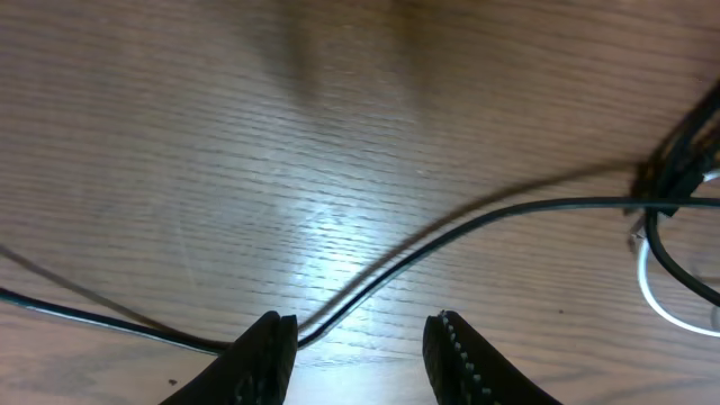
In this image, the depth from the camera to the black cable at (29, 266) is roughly 16 centimetres.
